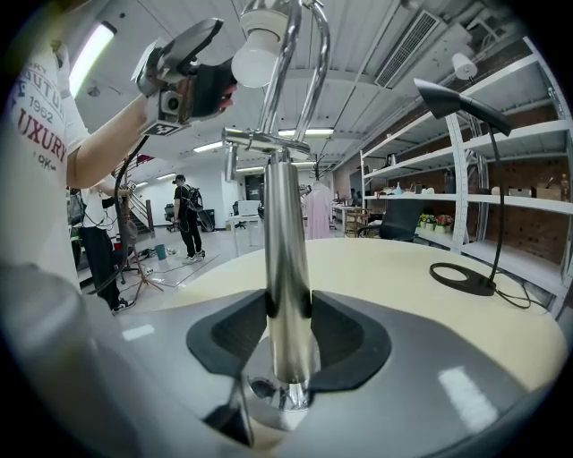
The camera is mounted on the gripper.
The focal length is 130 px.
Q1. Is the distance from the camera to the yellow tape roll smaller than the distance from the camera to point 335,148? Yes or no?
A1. I can't spot any yellow tape roll.

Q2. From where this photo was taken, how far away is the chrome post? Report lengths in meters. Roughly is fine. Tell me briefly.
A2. Around 0.1 m.

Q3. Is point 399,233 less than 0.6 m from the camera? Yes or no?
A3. no

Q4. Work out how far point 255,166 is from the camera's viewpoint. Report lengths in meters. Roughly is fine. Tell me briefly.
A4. 4.1 m, roughly.

